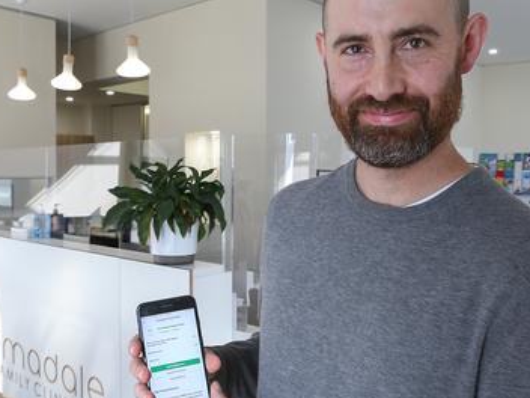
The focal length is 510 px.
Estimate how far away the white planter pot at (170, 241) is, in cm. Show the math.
Endpoints: (149, 244), (198, 244)
Physical size ≈ 21.7 cm
Size in the image = 198 − 149 = 49 px
Distance from the camera = focal length × physical size ÷ size in the image = 510 × 21.7 ÷ 49 = 225.9 cm
